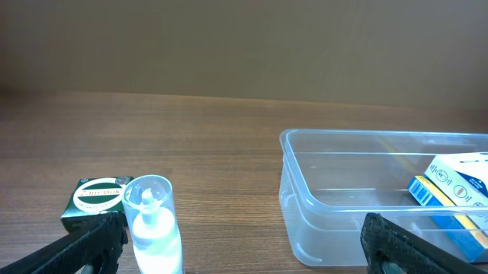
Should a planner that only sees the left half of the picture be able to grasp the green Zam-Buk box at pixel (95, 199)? yes
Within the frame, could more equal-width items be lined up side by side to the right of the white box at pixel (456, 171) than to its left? no
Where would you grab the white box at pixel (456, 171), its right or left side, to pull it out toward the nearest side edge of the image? right
